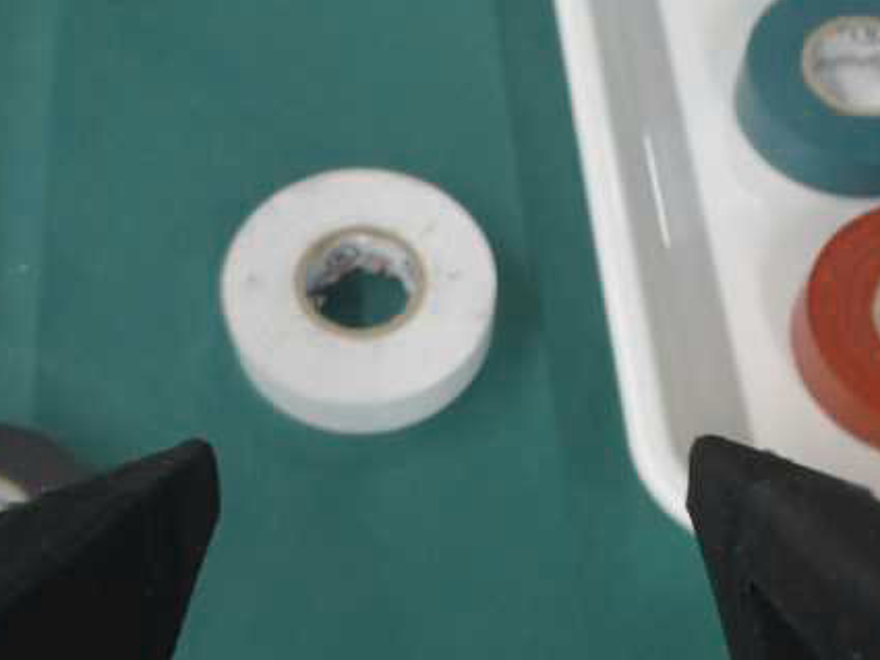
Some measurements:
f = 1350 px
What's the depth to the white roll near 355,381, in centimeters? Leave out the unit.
35.9
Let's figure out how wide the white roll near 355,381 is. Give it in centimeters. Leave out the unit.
7.4
